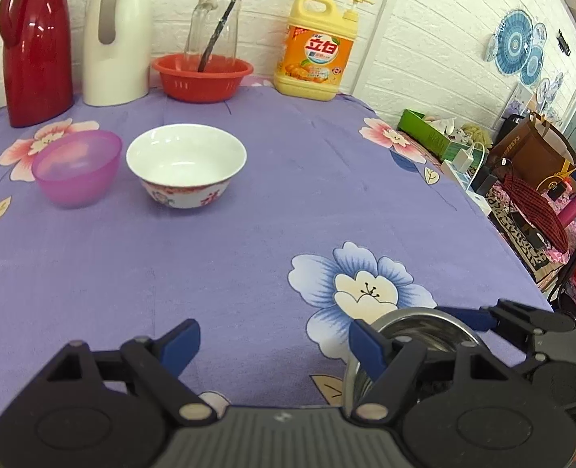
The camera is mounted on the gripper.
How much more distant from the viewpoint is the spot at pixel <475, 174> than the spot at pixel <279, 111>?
4.4 inches
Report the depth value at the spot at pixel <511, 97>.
38.3 inches
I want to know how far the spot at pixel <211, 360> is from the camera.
7.3 inches
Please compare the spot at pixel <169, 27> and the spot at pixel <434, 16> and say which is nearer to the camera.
The spot at pixel <169, 27>
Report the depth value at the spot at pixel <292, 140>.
17.1 inches
